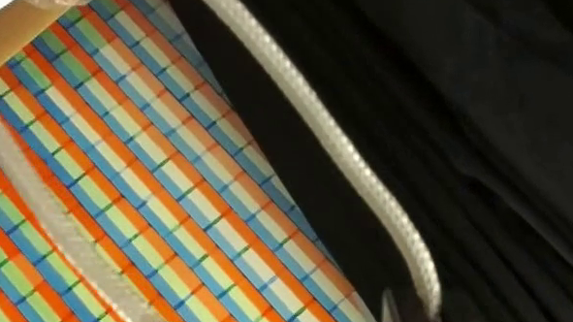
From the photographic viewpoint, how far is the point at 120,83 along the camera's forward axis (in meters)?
0.83

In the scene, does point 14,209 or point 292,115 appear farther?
point 14,209

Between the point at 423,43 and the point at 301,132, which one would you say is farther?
the point at 301,132

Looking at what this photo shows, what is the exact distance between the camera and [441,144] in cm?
67.0

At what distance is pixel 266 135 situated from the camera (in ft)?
2.35

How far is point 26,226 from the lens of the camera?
759mm

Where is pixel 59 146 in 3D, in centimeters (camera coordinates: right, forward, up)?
(-25.0, 79.5, 1.4)

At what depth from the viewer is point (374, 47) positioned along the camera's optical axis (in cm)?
68.6

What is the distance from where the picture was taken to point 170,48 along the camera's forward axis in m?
0.85

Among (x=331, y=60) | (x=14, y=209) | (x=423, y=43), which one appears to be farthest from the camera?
(x=14, y=209)

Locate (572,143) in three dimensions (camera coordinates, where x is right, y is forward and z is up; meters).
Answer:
(0.264, 0.658, 0.016)

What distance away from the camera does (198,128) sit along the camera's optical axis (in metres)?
0.81

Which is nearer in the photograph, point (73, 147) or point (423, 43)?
point (423, 43)

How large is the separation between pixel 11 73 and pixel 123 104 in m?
0.13

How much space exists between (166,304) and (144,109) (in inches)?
8.85

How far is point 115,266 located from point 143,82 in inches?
8.49

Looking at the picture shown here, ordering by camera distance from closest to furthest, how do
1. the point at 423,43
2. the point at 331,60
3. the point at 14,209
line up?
the point at 423,43
the point at 331,60
the point at 14,209

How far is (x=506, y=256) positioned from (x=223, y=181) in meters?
0.31

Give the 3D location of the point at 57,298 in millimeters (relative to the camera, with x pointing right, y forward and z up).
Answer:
(-237, 731, -143)

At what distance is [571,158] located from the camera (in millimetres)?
653

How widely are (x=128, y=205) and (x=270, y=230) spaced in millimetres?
155

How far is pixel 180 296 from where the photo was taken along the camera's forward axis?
29.00 inches

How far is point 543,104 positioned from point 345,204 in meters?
0.20
